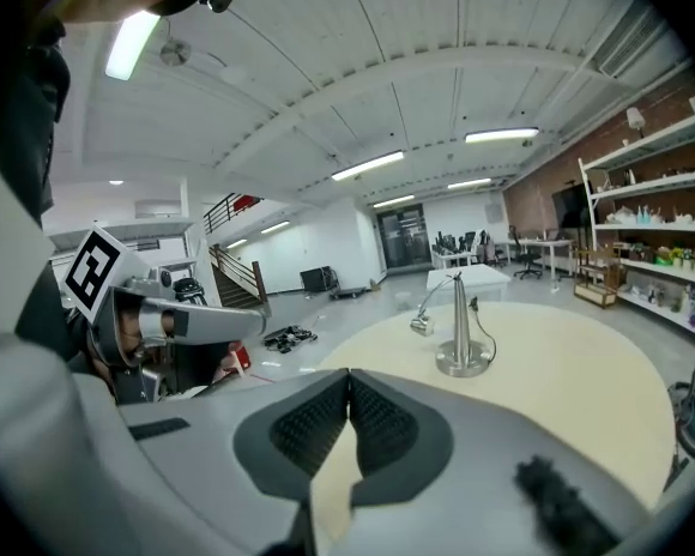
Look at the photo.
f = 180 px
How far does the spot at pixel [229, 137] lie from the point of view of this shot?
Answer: 1.77 metres.
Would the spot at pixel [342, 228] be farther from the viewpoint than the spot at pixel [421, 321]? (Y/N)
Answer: Y.
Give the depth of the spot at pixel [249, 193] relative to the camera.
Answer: 2.98 metres.
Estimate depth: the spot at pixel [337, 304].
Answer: 4.55 metres.
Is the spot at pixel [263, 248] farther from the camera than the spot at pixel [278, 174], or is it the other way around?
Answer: The spot at pixel [263, 248].
